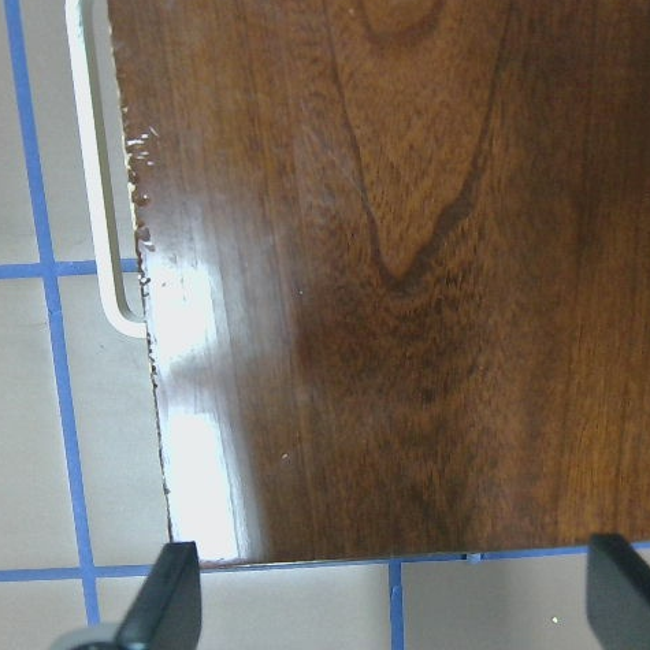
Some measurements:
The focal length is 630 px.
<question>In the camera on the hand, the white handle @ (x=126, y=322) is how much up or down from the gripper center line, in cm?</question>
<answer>4.2 up</answer>
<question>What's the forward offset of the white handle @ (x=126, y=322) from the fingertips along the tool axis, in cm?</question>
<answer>14.7</answer>
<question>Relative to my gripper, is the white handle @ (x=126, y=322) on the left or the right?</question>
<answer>left</answer>
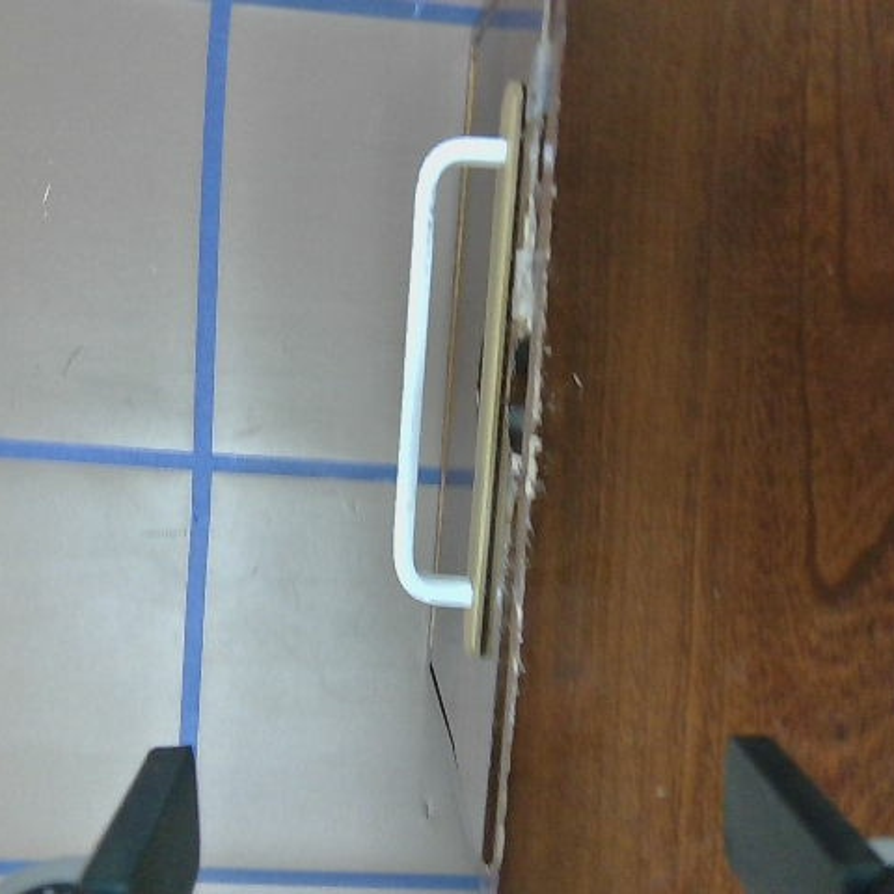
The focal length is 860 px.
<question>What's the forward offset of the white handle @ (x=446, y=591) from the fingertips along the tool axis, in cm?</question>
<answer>16.0</answer>
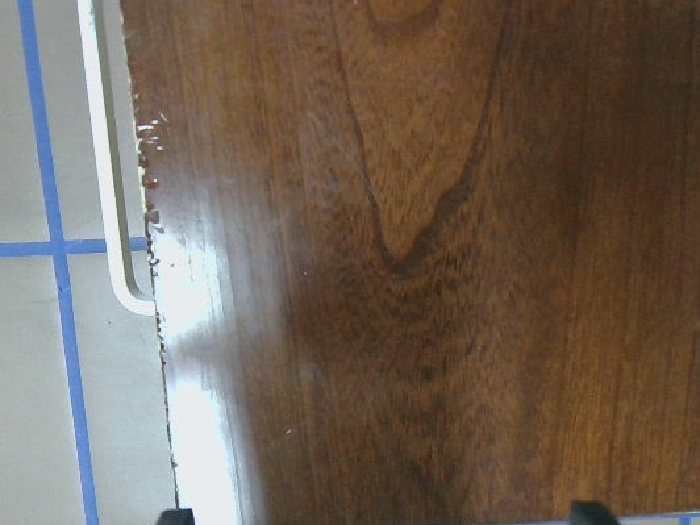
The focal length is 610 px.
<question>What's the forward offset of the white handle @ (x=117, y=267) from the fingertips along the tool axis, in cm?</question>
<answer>14.7</answer>
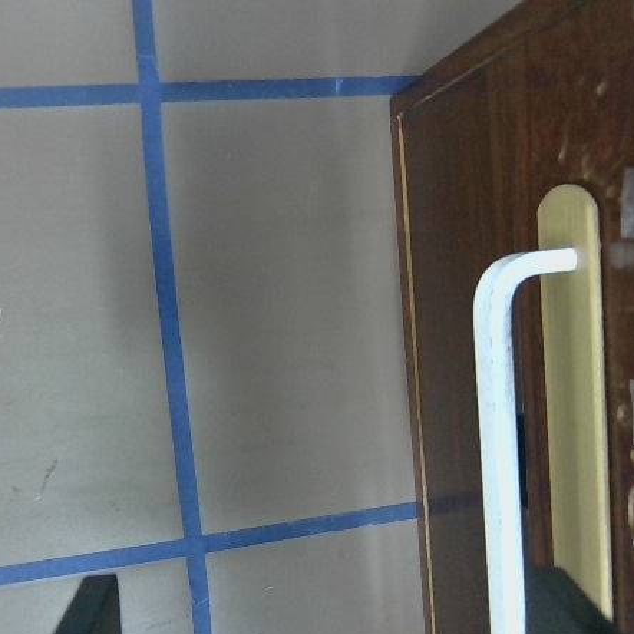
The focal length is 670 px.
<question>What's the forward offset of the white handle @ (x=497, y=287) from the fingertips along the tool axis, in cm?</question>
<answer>6.2</answer>
